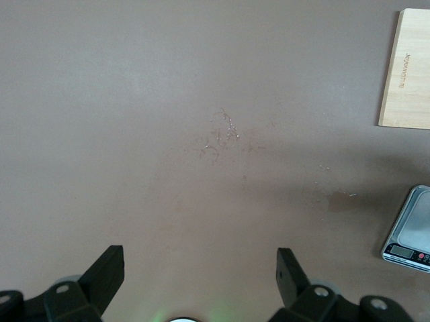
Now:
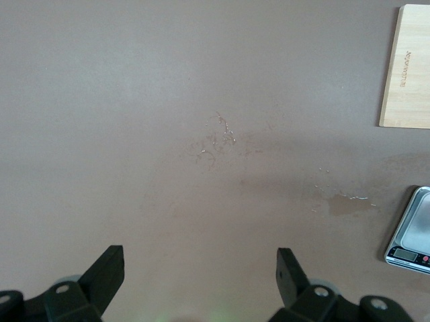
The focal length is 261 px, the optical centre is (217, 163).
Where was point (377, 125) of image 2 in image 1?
[377, 124]
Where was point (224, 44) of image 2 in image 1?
[230, 42]
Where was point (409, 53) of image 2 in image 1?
[408, 55]
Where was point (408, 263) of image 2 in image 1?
[404, 260]
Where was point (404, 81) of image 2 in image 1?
[403, 82]
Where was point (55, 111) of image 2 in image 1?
[63, 104]
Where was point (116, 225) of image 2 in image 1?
[120, 218]
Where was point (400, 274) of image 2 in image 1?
[397, 271]
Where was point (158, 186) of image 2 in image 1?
[162, 179]
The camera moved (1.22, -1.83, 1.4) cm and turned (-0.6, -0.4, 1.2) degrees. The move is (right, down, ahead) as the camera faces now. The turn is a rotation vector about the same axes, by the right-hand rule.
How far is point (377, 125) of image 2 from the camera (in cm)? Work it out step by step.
Same point in image 1: (377, 124)
Lens distortion: small
Without the rotation = (377, 124) rotated by (0.6, 0.4, -1.2) degrees = (379, 118)
Disparity in y = 118 - 125 = -7 px, too small to triangulate
Depth ≈ 57.0 cm
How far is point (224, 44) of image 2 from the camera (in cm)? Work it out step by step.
Same point in image 1: (230, 42)
Lens distortion: small
Without the rotation = (230, 42) rotated by (0.6, 0.4, -1.2) degrees = (229, 38)
Disparity in y = 38 - 44 = -6 px, too small to triangulate
Depth ≈ 53.4 cm
